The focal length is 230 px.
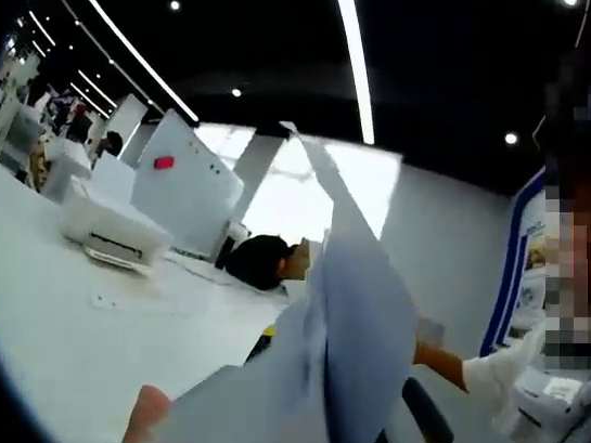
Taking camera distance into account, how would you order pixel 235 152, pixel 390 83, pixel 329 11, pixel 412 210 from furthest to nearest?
pixel 235 152
pixel 412 210
pixel 390 83
pixel 329 11

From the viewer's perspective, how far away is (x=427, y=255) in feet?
7.243

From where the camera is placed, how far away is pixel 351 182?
283.9 centimetres

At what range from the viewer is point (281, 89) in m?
2.782

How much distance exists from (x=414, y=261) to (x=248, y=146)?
3050 millimetres

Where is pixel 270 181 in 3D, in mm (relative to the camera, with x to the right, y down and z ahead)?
(-363, -574, 3257)

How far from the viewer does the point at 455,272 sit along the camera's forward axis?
201.3 centimetres

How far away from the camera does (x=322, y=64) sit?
2.105 metres

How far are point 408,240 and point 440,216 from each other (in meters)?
0.526

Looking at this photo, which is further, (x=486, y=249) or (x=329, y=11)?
(x=486, y=249)

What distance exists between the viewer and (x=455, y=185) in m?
2.364

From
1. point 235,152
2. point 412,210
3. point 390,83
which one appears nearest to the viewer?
point 390,83

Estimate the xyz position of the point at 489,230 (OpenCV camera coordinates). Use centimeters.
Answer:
(228.9, 14.6, 199.7)

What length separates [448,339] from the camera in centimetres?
176.4

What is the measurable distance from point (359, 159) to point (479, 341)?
109.08 inches

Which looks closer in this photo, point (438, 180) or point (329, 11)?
point (329, 11)

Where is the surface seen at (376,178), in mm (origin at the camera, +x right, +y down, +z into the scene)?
(1031, -549, 2745)

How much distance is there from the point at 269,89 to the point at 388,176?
6.780 ft

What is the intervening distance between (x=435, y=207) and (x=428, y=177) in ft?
1.448

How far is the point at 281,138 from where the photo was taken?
351.5 cm

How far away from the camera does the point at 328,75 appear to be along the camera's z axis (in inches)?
87.60

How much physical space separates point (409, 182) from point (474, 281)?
1469mm

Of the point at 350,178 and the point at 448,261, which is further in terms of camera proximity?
the point at 350,178
